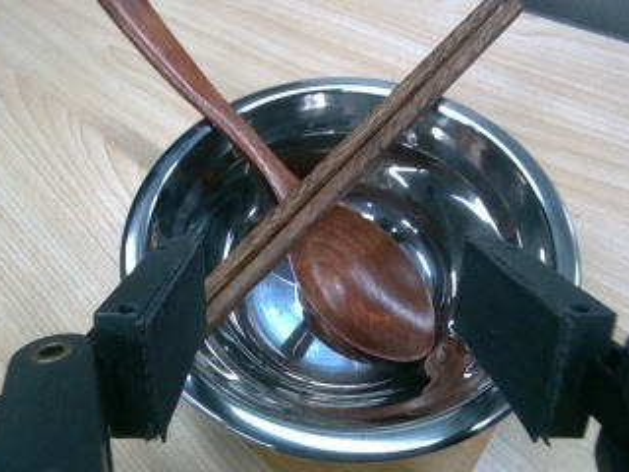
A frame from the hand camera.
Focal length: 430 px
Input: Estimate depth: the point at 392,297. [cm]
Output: 15.0 cm, roughly.
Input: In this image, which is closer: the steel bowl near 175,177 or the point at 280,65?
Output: The steel bowl near 175,177, I think.
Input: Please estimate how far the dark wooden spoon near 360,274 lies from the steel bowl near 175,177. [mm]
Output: They're about 73 mm apart.
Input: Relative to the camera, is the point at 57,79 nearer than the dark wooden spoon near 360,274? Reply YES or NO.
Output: NO.
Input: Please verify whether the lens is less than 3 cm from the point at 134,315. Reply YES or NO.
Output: NO.
